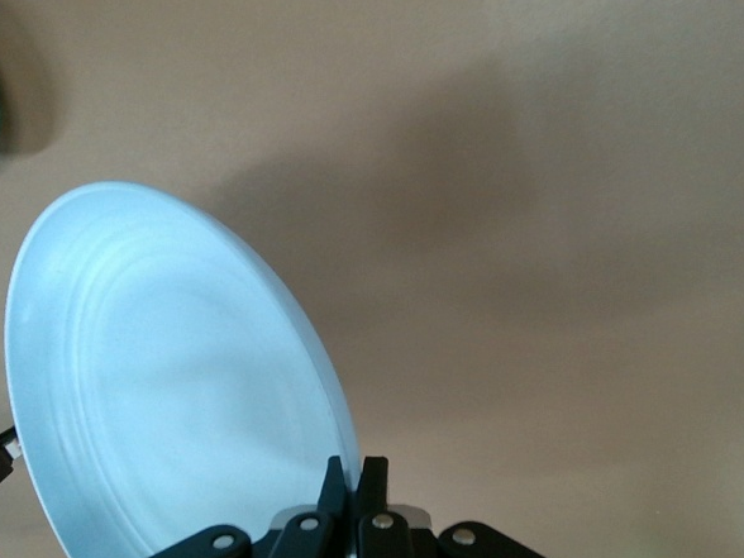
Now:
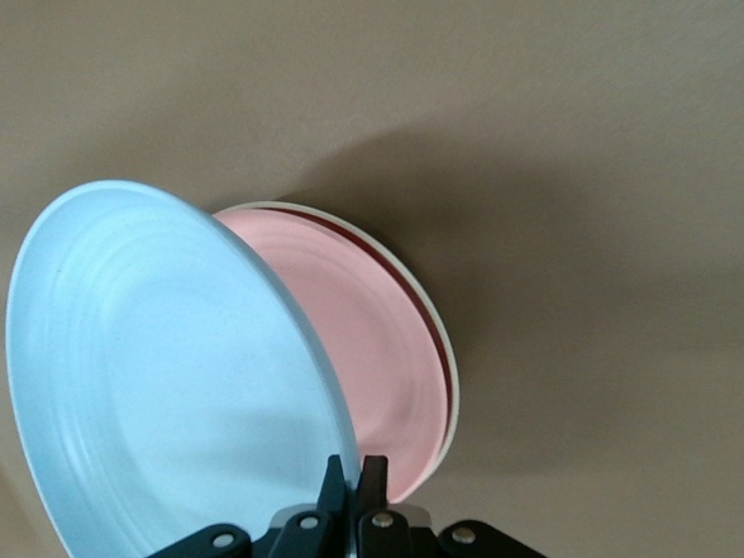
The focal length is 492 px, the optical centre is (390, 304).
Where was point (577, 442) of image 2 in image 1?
hidden
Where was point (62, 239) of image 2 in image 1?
moved
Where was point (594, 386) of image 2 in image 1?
hidden
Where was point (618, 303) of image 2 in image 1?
hidden
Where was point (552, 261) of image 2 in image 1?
hidden
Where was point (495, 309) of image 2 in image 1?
hidden
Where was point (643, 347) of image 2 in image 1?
hidden
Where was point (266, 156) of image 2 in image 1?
hidden
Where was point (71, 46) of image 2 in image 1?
out of view
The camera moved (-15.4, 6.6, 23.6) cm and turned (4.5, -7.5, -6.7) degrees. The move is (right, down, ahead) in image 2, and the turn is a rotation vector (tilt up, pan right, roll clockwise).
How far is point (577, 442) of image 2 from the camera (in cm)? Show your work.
Same point in image 1: hidden, so can't triangulate
Depth ≈ 27.0 cm
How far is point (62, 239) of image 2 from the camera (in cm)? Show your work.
Same point in image 1: it moved, so can't triangulate
Depth ≈ 18.0 cm
